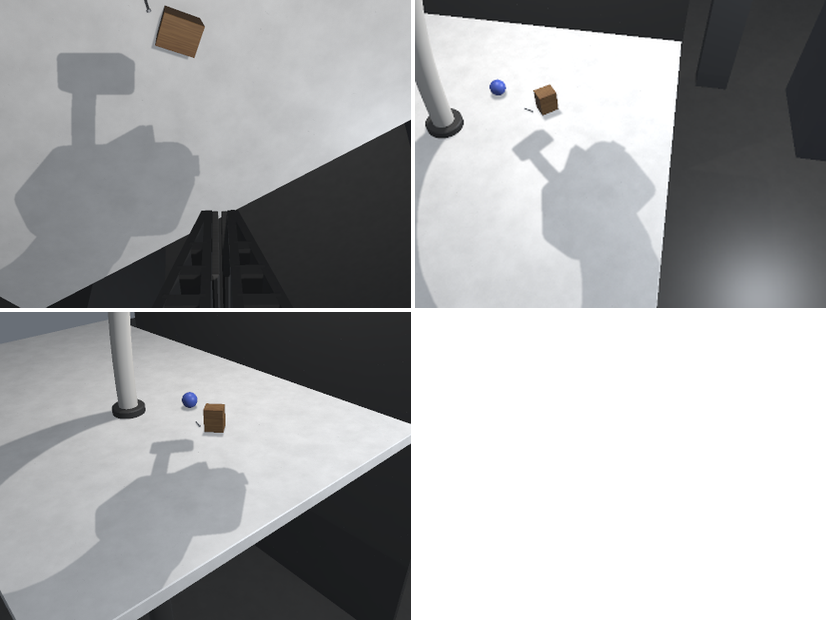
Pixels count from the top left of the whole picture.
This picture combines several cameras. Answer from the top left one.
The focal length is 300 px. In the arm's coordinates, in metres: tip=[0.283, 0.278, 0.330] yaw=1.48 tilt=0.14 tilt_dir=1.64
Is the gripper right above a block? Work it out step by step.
Block: pixel (179, 32)
Going straight down, the gripper lands at: (182, 38)
Offset right in the image ≈ -0.003 m
Offset up in the image ≈ 0.006 m
Image right, in the arm's axes = (cos(yaw), sin(yaw)) = (cos(1.48), sin(1.48)) = (0.091, 0.996)
Image up, in the arm's axes = (-sin(yaw), cos(yaw)) = (-0.996, 0.091)
Move = offset right × image right + offset up × image up = -0.003 × (0.091, 0.996) + 0.006 × (-0.996, 0.091) = (-0.006, -0.002) m
New position = tip + move = (0.283, 0.278) + (-0.006, -0.002) = (0.277, 0.276) m
Distance to move = √((-0.006)² + (-0.002)²) = 0.006 m
Lined up (within 0.02 m)? 0.006 < 0.02, so yes
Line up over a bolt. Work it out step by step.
Bolt: pixel (146, 2)
Going straight down, the gripper lands at: (182, 38)
Offset right in the image ≈ -0.039 m
Offset up in the image ≈ 0.034 m
Image right, in the arm's axes = (cos(yaw), sin(yaw)) = (cos(1.48), sin(1.48)) = (0.091, 0.996)
Image up, in the arm's axes = (-sin(yaw), cos(yaw)) = (-0.996, 0.091)
Move = offset right × image right + offset up × image up = -0.039 × (0.091, 0.996) + 0.034 × (-0.996, 0.091) = (-0.037, -0.036) m
New position = tip + move = (0.283, 0.278) + (-0.037, -0.036) = (0.246, 0.242) m
Distance to move = √((-0.037)² + (-0.036)²) = 0.052 m
Lined up before the move (within 0.02 m)? 0.052 ≥ 0.02, so no
